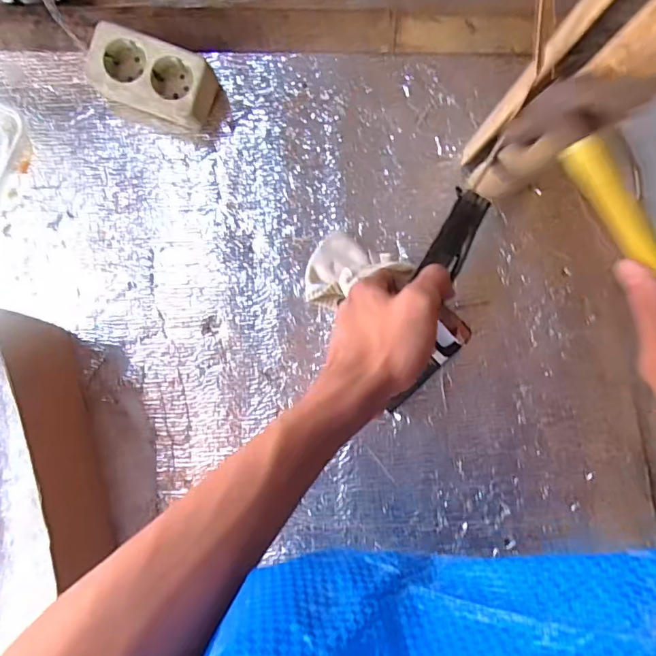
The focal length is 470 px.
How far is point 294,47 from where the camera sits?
46.3 cm

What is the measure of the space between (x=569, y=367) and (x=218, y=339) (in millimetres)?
322

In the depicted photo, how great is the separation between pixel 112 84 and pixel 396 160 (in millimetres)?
264

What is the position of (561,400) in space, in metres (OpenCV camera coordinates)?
(0.211, 0.066, 0.430)

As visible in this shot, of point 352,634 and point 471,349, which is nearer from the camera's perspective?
point 352,634

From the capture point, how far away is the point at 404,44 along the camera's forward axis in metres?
0.458

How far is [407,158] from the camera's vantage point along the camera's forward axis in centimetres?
46.1

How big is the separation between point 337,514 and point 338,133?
1.166ft

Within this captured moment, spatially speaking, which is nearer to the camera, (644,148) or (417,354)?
(417,354)

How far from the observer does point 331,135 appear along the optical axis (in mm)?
461

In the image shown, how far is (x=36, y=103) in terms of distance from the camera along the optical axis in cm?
46.2

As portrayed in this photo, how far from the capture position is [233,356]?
0.433 meters

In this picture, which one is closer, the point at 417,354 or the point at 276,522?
the point at 276,522

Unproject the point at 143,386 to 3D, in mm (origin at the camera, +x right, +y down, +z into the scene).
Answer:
(-167, 53, 429)

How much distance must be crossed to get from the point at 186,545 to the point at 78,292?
0.306 m

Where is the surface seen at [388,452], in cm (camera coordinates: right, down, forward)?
(5.4, 11.1, 42.3)

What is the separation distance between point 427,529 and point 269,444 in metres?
0.228

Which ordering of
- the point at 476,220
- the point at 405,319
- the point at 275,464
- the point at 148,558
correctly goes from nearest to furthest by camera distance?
the point at 148,558 < the point at 275,464 < the point at 405,319 < the point at 476,220

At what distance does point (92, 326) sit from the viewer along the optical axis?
43.4 centimetres

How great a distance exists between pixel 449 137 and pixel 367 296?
0.761ft

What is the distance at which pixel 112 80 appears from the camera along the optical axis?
416mm

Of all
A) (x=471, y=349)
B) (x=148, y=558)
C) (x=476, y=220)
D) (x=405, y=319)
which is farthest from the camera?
(x=471, y=349)

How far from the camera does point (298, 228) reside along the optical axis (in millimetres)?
452
